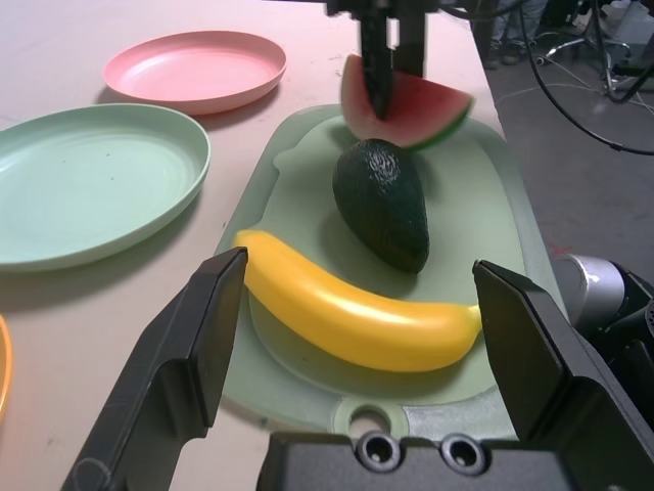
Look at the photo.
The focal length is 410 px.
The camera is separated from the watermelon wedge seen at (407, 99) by 31.3 centimeters.
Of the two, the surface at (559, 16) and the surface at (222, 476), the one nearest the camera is the surface at (222, 476).
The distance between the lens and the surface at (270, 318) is 23.3 centimeters.
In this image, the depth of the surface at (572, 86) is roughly 217.2 centimeters.
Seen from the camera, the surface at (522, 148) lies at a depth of 180.2 centimeters.
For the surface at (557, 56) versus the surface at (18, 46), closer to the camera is the surface at (18, 46).
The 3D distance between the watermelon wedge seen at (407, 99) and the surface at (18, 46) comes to 54.1 centimeters.
